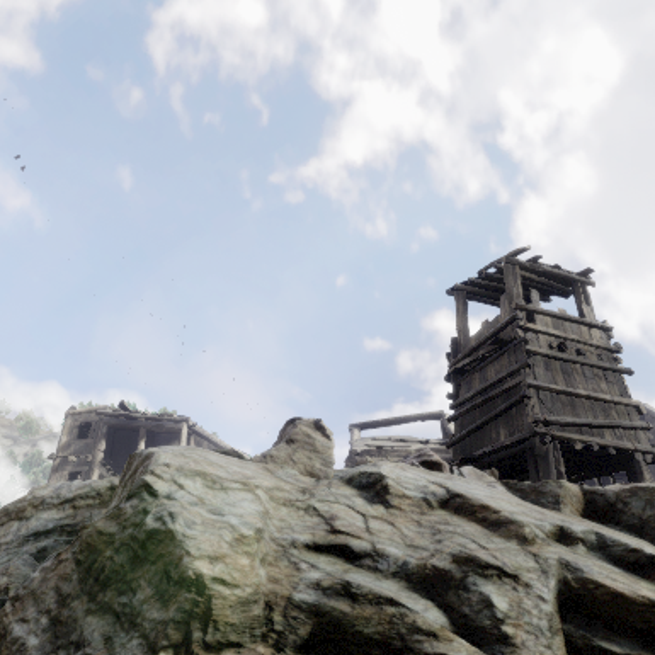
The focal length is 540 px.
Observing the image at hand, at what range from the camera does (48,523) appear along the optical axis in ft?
18.2

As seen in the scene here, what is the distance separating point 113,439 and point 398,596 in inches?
1192

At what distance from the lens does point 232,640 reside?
128 inches

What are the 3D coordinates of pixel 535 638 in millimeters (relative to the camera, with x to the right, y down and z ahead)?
(1382, 2124, 3705)

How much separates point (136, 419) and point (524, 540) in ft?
94.9

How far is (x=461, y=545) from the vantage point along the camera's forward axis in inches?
165

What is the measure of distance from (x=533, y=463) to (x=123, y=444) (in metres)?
24.4

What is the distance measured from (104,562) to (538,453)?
12083mm

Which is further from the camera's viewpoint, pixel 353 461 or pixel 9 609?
pixel 353 461

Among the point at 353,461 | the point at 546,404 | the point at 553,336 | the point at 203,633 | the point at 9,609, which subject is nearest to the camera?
the point at 203,633

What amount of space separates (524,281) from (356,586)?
1614 cm

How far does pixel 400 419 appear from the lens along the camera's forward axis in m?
29.4

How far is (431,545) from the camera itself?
4.29m

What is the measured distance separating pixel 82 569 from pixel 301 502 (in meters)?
1.85

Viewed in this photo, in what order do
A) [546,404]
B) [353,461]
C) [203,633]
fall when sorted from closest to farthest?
[203,633]
[546,404]
[353,461]

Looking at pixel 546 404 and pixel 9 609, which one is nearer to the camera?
pixel 9 609

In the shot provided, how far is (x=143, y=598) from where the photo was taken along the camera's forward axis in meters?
3.38

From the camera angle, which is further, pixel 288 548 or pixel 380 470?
pixel 380 470

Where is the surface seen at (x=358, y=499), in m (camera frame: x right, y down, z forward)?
(0.26, 1.57, 4.83)

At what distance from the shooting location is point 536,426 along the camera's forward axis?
45.7 feet

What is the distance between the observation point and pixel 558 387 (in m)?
14.8

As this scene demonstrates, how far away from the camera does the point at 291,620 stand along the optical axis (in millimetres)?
3557

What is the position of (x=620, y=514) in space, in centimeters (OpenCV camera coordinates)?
(311, 206, 608)
